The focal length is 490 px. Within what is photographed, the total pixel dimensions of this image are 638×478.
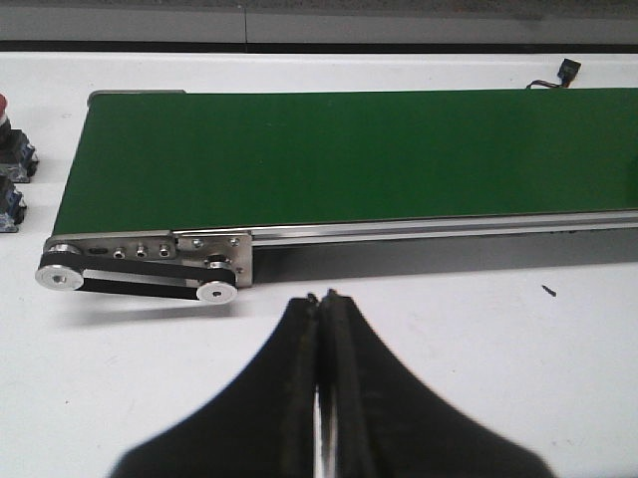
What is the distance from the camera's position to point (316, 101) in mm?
427

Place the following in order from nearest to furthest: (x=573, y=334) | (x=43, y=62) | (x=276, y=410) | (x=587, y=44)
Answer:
(x=276, y=410)
(x=573, y=334)
(x=43, y=62)
(x=587, y=44)

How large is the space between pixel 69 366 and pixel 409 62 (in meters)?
0.486

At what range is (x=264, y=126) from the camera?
401 millimetres

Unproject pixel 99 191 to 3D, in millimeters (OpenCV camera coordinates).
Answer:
(-155, -18, 345)

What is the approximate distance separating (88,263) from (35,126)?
0.810 feet

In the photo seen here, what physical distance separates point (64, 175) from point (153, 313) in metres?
0.174

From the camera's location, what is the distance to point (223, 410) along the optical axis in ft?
0.222

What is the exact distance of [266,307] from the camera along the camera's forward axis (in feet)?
1.225

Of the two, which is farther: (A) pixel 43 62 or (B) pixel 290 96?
(A) pixel 43 62

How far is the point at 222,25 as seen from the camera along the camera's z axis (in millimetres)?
571

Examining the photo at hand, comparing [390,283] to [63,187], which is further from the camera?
[63,187]

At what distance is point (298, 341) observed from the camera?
0.306 ft

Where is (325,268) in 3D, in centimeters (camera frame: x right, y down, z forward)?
(0.5, 4.2, 40.2)

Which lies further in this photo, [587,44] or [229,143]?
[587,44]

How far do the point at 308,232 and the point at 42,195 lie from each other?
0.251 m

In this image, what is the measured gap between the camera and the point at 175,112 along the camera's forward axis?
1.330 ft

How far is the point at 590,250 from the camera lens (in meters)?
0.433

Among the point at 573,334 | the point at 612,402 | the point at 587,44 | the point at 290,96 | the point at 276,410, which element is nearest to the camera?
the point at 276,410

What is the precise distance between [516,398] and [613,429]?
6.5cm

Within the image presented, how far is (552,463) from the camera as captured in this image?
12.42 inches

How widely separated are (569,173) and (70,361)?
0.394m

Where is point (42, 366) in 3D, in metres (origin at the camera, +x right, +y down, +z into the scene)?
(-0.187, 0.101, 0.331)
